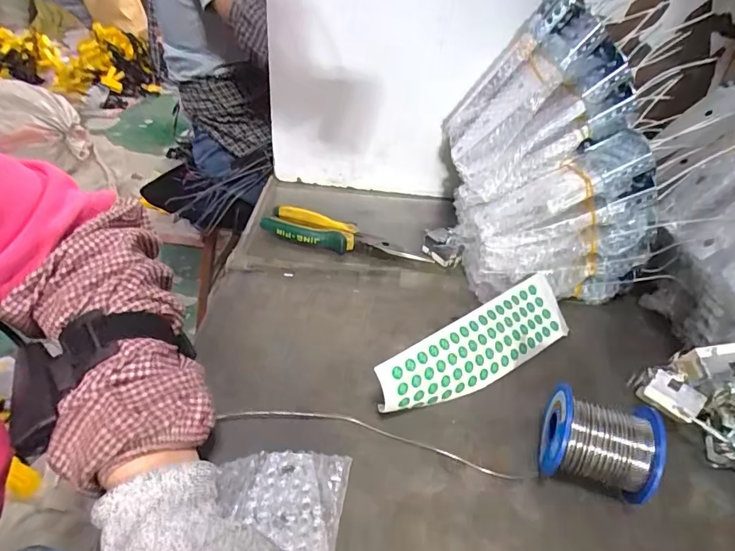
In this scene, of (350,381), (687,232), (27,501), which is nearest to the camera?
(350,381)

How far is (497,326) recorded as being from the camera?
406 millimetres

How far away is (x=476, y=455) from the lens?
0.343 m

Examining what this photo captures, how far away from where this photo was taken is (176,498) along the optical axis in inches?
9.59

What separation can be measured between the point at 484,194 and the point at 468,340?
0.185 metres

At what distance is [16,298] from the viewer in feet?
0.982

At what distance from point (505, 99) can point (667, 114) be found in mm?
205

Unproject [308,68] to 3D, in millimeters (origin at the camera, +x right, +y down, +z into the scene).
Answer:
(-71, -249, 564)

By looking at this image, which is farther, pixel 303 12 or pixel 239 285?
pixel 303 12

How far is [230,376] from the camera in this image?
377 mm

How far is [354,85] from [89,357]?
0.421 meters

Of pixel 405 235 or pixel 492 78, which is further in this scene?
pixel 405 235

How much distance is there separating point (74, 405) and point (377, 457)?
0.195 meters

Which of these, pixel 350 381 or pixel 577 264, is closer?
pixel 350 381

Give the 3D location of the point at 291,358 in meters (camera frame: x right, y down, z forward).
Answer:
(-0.065, 0.071, 0.401)

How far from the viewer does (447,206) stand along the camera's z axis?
0.623m

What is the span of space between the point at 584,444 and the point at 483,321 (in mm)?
124

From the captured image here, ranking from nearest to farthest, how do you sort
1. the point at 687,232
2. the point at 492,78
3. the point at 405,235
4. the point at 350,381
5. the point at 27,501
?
the point at 350,381 < the point at 687,232 < the point at 492,78 < the point at 405,235 < the point at 27,501

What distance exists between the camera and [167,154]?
237.2 cm

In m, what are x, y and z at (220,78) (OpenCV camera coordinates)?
(-0.319, -0.427, 1.017)

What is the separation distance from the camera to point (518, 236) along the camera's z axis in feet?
1.481

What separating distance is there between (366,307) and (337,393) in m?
0.111

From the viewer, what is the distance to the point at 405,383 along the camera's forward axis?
1.133ft
